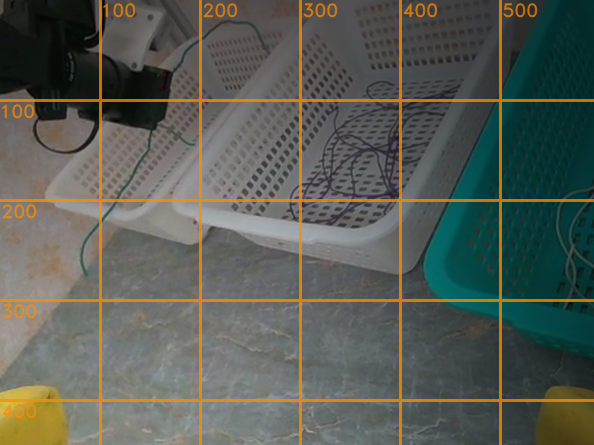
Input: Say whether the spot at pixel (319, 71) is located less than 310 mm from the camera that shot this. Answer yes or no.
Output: no
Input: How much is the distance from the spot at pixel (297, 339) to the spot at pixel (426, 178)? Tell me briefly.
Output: Close to 188 mm.
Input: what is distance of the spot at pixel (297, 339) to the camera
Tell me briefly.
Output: It's 454 mm away.
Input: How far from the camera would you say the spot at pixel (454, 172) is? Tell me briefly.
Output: Depth: 437 mm.
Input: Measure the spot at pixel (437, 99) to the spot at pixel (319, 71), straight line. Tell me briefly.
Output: Straight line: 149 mm.
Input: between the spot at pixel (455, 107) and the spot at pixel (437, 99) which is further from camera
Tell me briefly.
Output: The more distant is the spot at pixel (437, 99).
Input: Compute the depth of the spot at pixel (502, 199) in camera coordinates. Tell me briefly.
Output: 349 mm, roughly.
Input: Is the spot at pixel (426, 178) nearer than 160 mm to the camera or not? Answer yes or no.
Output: no
